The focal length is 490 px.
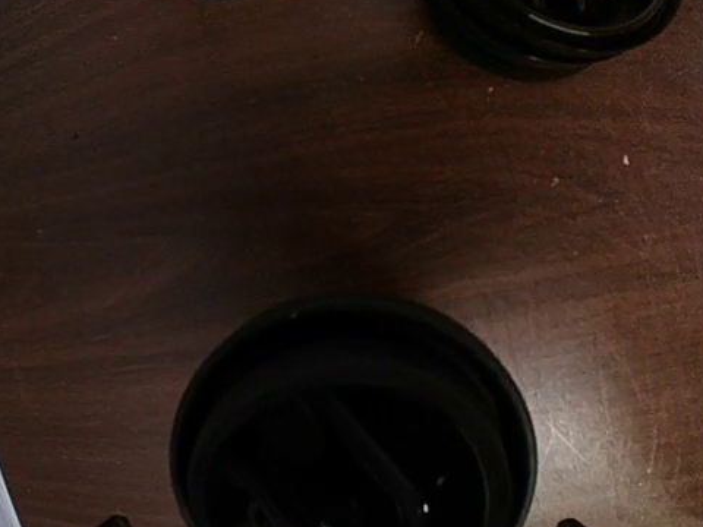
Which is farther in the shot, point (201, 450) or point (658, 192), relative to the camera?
point (658, 192)

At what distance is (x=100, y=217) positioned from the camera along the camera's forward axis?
21.8cm

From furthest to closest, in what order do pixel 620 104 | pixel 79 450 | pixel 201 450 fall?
pixel 79 450
pixel 620 104
pixel 201 450

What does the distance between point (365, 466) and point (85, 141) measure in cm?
20.9

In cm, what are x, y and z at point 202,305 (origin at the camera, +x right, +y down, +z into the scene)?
(-6.8, 1.9, 21.7)

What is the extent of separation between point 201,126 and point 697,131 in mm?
242

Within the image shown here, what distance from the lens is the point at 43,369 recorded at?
0.735 ft

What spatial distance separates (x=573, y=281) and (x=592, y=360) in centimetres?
3.9

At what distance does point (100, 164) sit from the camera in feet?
0.711

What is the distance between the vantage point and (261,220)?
0.214 metres

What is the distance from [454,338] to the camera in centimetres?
10.2

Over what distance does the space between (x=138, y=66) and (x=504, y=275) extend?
199 millimetres

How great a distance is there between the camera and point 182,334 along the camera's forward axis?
8.61 inches

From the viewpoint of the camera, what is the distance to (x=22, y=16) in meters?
0.215

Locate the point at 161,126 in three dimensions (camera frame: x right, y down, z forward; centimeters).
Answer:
(-8.8, -6.5, 21.4)

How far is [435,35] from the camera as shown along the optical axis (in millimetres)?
206

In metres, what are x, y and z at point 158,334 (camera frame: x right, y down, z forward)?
(-0.091, 0.033, 0.219)

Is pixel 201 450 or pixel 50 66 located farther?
pixel 50 66

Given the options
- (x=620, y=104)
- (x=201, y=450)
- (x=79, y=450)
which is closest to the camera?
(x=201, y=450)

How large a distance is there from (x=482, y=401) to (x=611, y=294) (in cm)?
14.5

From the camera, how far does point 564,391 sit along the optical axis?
0.211 m

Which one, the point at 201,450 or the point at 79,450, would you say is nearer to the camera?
the point at 201,450

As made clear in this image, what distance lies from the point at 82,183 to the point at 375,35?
156mm
